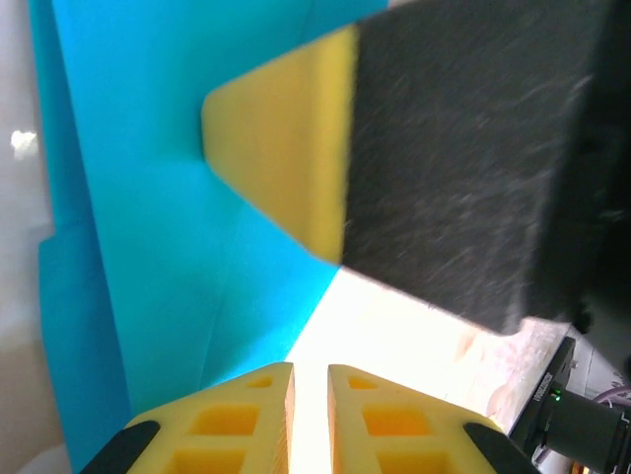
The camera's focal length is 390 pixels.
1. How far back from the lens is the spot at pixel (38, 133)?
6.3 centimeters.
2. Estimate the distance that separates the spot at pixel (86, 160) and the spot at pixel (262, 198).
3.3 centimeters.
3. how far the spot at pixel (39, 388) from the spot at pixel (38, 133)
4.6 centimeters.
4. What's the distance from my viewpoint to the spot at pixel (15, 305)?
6.6 centimeters.
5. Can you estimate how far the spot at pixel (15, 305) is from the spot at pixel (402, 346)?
14.1 centimeters.
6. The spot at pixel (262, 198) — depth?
6.8 centimeters.
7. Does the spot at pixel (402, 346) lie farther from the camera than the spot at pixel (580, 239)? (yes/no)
Yes.
